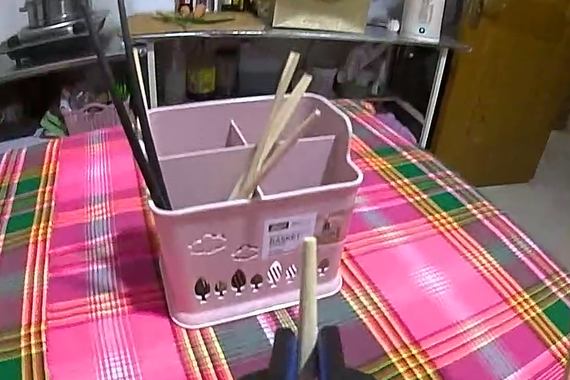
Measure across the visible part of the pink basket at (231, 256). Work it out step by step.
True size ≈ 14.0 cm
Edges: (152, 223), (360, 182)
Size in pixels = √((360 − 152)² + (223 − 182)²) = 212 px
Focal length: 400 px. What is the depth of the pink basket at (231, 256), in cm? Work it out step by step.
Distance = focal length × true size ÷ size in pixels = 400 × 14.0 ÷ 212 = 26.4 cm
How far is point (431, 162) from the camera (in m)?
0.536
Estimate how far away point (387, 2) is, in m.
1.325
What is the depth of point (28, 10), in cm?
90.0
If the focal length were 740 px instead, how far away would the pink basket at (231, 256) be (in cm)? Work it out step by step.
Distance = focal length × true size ÷ size in pixels = 740 × 14.0 ÷ 212 = 48.9 cm
